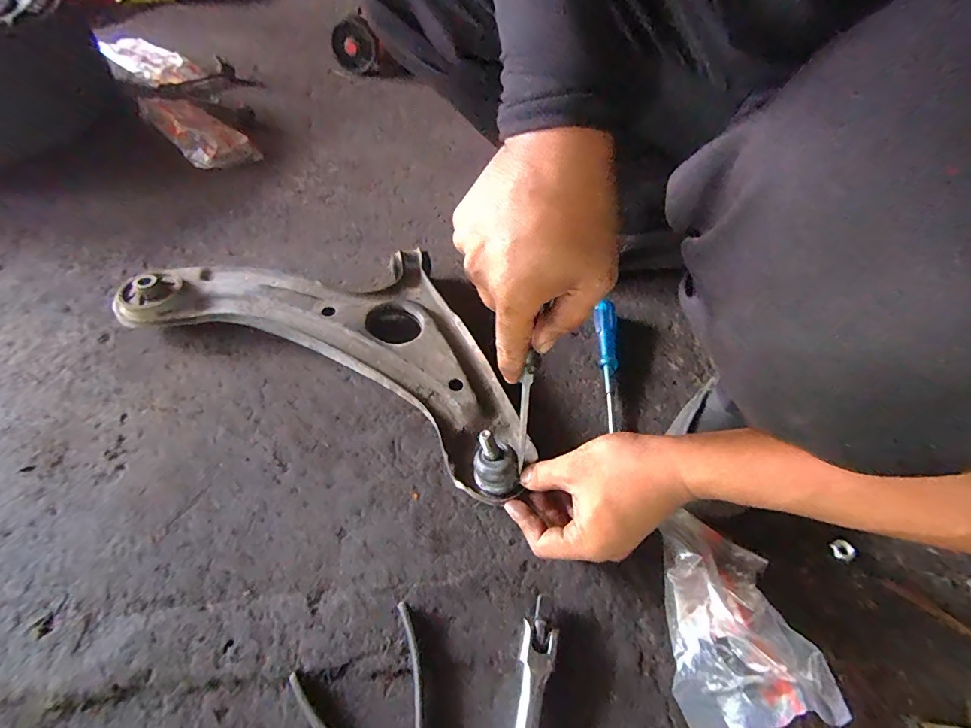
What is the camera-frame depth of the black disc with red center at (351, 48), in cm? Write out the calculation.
Edges: (354, 13), (354, 75)
Actual size parallel to the image plane ≈ 14.6 cm
Size in pixels = 75 - 13 = 62 px
Focal length ≈ 440 px
Depth = focal length * actual size / size in pixels = 440 * 14.6 / 62 = 103.6 cm
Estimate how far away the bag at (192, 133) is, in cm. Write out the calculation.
Edges: (138, 97), (248, 163)
Actual size parallel to the image plane ≈ 23.2 cm
Size in pixels = sqrt((248 - 138)^2 + (163 - 97)^2) = 128 px
Depth = focal length * actual size / size in pixels = 440 * 23.2 / 128 = 79.8 cm
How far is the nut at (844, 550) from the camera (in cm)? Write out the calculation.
Edges: (833, 540), (853, 560)
Actual size parallel to the image plane ≈ 2.6 cm
Size in pixels = sqrt((853 - 833)^2 + (560 - 540)^2) = 28 px
Depth = focal length * actual size / size in pixels = 440 * 2.6 / 28 = 40.9 cm
